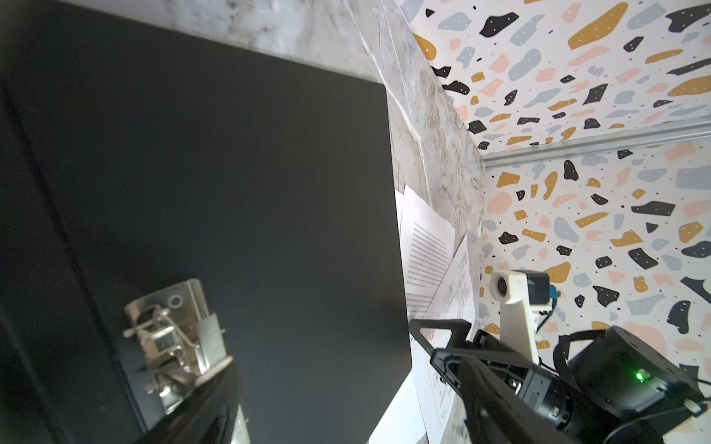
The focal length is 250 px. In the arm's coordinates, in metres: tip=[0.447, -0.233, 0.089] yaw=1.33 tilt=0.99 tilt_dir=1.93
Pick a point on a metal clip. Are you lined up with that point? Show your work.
Metal clip: pixel (173, 338)
Where the gripper would land if lowered straight down: (246, 334)
Error right in the image: about -0.034 m
Error up in the image: about 0.008 m
Image right, in the arm's axes = (cos(yaw), sin(yaw)) = (cos(1.33), sin(1.33)) = (0.238, 0.971)
Image up, in the arm's axes = (-sin(yaw), cos(yaw)) = (-0.971, 0.238)
Move = error right * image right + error up * image up = -0.034 * (0.238, 0.971) + 0.008 * (-0.971, 0.238) = (-0.016, -0.031) m
Target = tip + move = (0.447, -0.233) + (-0.016, -0.031) = (0.431, -0.264) m
Distance to move = sqrt((-0.016)^2 + (-0.031)^2) = 0.035 m
Lined up (within 0.02 m)? 0.035 >= 0.02, so no
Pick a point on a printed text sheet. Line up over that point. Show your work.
Printed text sheet: pixel (427, 246)
Where the gripper would land if lowered straight down: (246, 334)
Error right in the image: about 0.272 m
Error up in the image: about 0.039 m
Image right, in the arm's axes = (cos(yaw), sin(yaw)) = (cos(1.33), sin(1.33)) = (0.238, 0.971)
Image up, in the arm's axes = (-sin(yaw), cos(yaw)) = (-0.971, 0.238)
Move = error right * image right + error up * image up = 0.272 * (0.238, 0.971) + 0.039 * (-0.971, 0.238) = (0.027, 0.273) m
Target = tip + move = (0.447, -0.233) + (0.027, 0.273) = (0.474, 0.040) m
Distance to move = sqrt(0.027^2 + 0.273^2) = 0.274 m
Lined up to begin with (within 0.02 m)? 0.274 >= 0.02, so no
